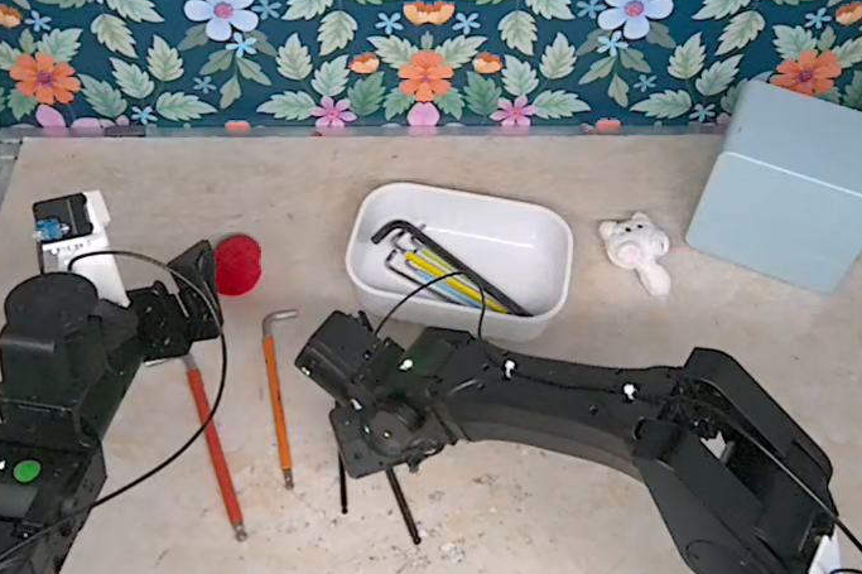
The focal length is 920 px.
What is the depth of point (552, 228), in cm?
105.9
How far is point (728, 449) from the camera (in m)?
0.578
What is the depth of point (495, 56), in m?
1.177
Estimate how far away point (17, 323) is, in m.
0.563
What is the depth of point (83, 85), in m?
1.204
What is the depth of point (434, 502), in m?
0.913
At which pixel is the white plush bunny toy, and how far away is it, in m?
(635, 245), 1.063 m
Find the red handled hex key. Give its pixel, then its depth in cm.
(212, 430), 95.4 cm
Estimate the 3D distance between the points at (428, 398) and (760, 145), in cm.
54.2
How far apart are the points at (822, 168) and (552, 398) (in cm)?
54.1
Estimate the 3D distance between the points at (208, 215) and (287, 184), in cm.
10.6
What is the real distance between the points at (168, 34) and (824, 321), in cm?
85.2
